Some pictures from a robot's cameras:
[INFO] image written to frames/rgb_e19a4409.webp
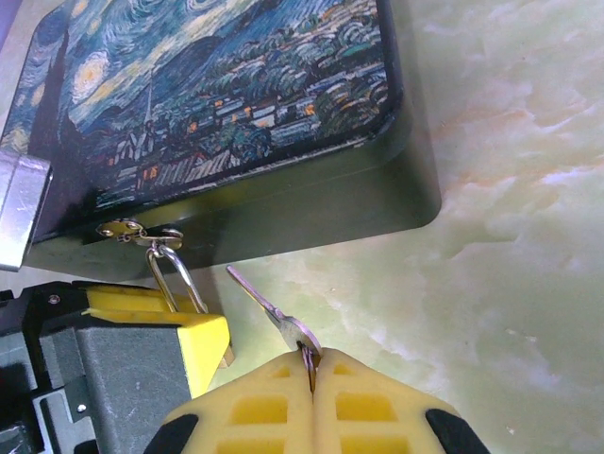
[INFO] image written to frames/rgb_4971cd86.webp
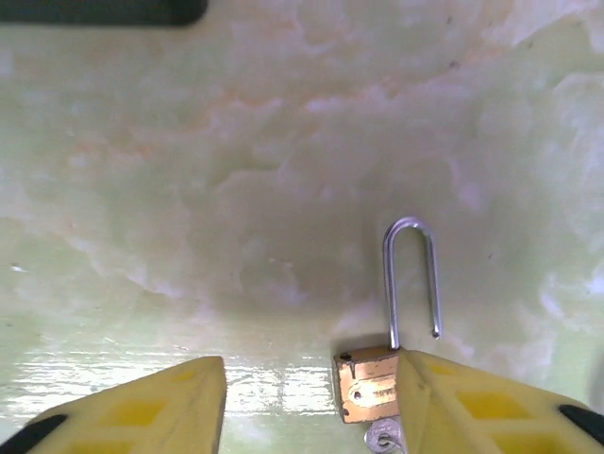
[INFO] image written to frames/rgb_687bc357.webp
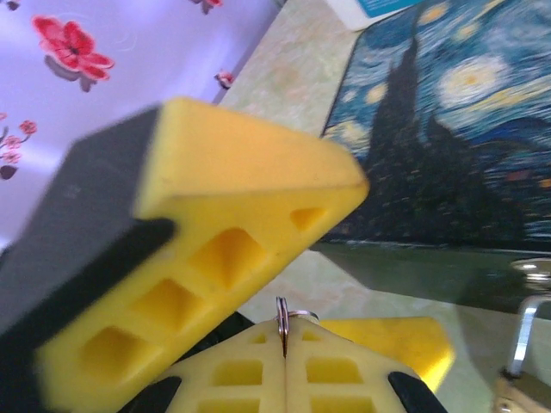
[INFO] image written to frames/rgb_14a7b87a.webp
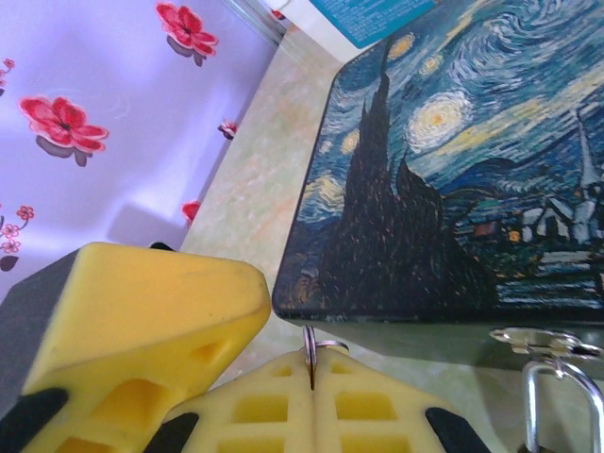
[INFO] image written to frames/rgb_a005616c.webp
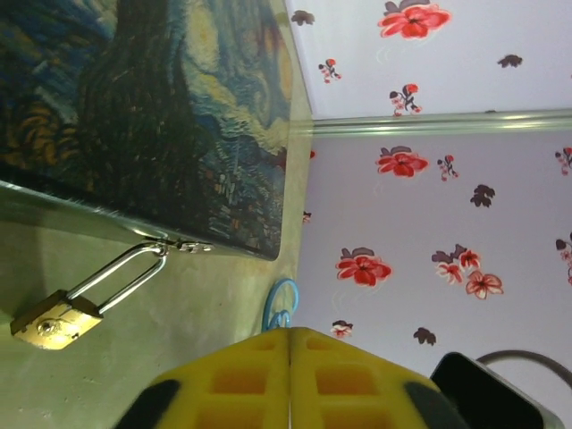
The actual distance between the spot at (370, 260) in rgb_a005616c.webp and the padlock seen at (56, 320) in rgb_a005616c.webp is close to 69 centimeters.
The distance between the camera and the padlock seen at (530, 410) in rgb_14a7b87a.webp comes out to 13 centimeters.
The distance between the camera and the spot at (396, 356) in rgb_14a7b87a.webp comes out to 22 centimeters.
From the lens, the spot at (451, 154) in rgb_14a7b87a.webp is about 15 centimeters away.
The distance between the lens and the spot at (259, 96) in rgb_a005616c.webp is 23 centimeters.
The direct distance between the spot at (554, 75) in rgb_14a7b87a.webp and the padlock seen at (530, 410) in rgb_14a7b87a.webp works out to 12 centimeters.
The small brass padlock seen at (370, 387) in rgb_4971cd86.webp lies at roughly 15 centimeters from the camera.
